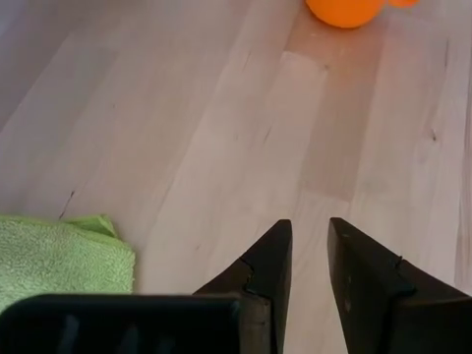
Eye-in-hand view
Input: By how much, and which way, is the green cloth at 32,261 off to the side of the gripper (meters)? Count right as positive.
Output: -0.160
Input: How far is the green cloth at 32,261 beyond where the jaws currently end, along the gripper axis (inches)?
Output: 2.6
